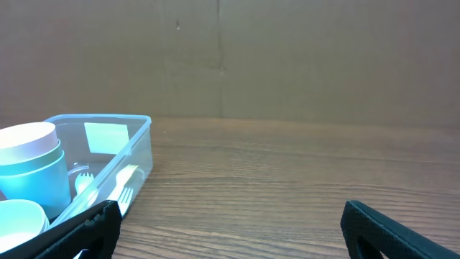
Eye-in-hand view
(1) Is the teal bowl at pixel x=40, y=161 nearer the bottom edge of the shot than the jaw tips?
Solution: no
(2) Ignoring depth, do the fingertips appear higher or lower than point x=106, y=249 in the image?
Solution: higher
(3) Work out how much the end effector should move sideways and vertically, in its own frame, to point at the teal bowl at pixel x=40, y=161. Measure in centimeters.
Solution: left: 23.2 and down: 8.4
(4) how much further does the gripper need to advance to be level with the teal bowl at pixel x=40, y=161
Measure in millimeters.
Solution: 168
